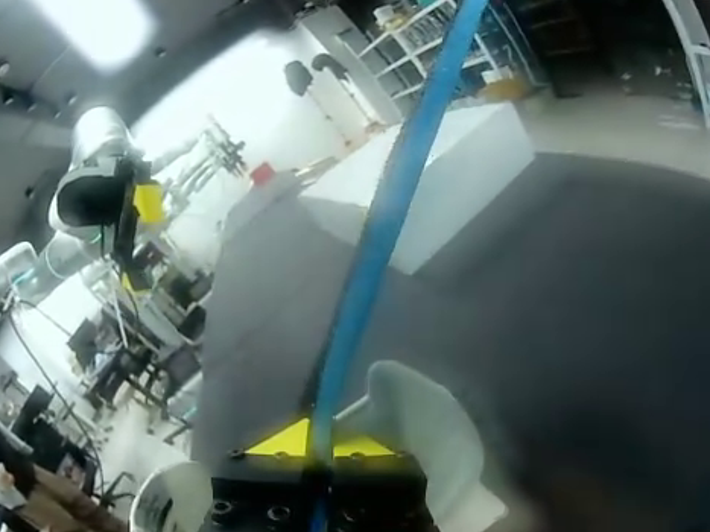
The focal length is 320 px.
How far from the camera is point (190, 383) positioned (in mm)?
1657

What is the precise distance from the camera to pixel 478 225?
386 millimetres

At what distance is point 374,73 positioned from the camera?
4454 millimetres

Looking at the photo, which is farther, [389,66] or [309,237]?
[389,66]

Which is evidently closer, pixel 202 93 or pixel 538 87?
pixel 538 87

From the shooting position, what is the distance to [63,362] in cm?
333.4

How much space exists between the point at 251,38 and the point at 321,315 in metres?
5.009

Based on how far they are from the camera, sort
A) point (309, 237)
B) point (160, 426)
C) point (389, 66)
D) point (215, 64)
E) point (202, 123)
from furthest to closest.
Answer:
point (389, 66)
point (215, 64)
point (160, 426)
point (202, 123)
point (309, 237)

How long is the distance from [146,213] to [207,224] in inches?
164.57

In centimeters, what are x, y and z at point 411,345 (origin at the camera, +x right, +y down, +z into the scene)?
(5.5, 7.6, 30.1)

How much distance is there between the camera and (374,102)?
4.603 m

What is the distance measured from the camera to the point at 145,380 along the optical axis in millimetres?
2817

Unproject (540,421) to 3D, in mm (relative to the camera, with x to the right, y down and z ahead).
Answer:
(127, 98, 169)

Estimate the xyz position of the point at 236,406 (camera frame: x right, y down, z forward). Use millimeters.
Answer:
(-161, 190, 387)

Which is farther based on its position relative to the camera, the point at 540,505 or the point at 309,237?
the point at 309,237

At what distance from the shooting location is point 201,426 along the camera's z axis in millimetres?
399

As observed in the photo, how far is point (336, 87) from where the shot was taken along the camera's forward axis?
14.290 ft

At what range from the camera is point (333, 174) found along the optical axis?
0.635 meters

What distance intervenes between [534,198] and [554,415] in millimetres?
280

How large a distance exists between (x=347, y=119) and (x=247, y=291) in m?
4.454

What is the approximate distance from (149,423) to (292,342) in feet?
9.629

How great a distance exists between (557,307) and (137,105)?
5.039 meters

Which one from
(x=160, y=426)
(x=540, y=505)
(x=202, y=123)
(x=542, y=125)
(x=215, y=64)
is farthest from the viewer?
(x=215, y=64)
